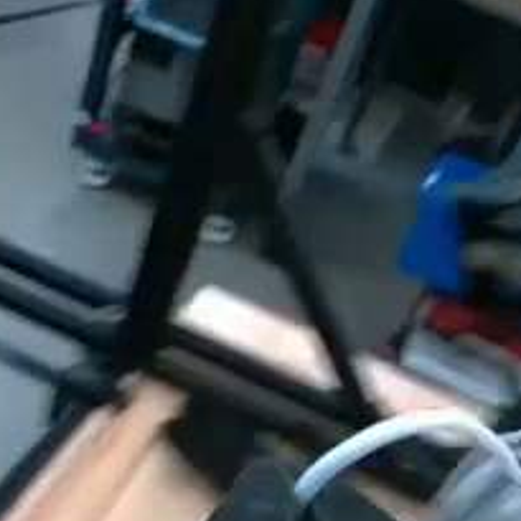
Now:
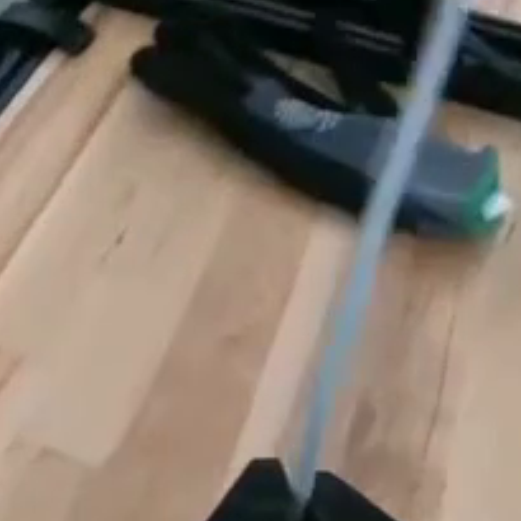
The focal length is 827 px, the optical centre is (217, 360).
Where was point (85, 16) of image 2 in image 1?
[128, 381]
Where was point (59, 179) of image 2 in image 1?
[104, 514]
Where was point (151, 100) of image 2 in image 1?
[174, 461]
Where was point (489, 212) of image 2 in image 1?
out of view
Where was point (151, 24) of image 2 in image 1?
[180, 396]
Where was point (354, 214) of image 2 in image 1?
out of view
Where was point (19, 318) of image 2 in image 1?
out of view
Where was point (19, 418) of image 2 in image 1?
out of view
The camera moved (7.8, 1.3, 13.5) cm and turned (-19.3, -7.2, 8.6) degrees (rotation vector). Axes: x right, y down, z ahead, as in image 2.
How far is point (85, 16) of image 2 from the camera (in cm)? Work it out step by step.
Match in image 1: (128, 381)
Lens distortion: small
Without the rotation = (128, 381) rotated by (19.3, 7.2, -8.6) degrees = (214, 101)
Shift in x = 214 − 85 = 129 px
Pixels from centre = 214 − 217 = -3 px
Depth = (focal length × move right − pixels from centre × move ahead) / shift = (827 × 7.8 − (-3) × 13.5) / 129 = (6450.6 − (-40.5)) / 129 = 6491.1 / 129 = 50.3 cm
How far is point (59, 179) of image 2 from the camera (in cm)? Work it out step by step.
Match in image 1: (104, 514)
Lens distortion: small
Without the rotation = (104, 514) rotated by (19.3, 7.2, -8.6) degrees = (213, 240)
Shift in x = 213 − 59 = 154 px
Pixels from centre = 213 − 217 = -4 px
Depth = (focal length × move right − pixels from centre × move ahead) / shift = (827 × 7.8 − (-4) × 13.5) / 154 = (6450.6 − (-54)) / 154 = 6504.6 / 154 = 42.2 cm
